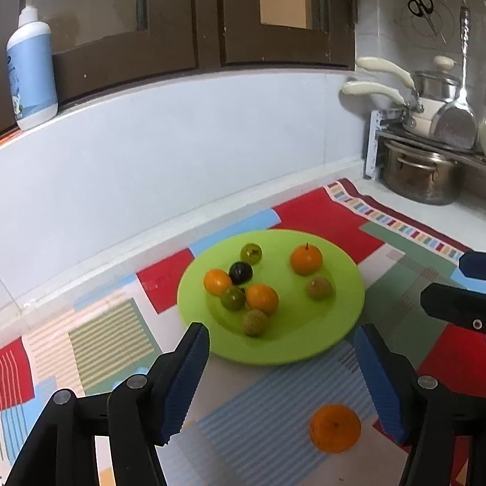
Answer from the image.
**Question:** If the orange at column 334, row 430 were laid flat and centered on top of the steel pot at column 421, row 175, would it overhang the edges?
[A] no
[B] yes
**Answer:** A

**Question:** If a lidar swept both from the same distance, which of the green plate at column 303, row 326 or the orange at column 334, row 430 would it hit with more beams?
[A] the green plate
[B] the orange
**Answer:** A

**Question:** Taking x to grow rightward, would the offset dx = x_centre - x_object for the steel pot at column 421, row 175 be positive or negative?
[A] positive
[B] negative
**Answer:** B

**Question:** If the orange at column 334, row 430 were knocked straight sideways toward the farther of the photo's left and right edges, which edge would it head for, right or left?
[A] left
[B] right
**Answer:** A

